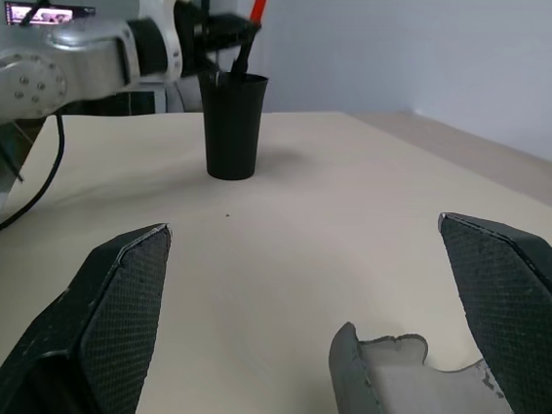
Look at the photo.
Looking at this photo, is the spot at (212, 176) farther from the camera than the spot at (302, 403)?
Yes
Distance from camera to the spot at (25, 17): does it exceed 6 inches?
Yes
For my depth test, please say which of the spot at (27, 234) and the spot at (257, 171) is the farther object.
The spot at (257, 171)
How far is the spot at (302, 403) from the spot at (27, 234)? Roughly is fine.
11 inches
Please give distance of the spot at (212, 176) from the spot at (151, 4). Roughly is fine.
8 inches
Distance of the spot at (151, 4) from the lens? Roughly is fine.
13 inches
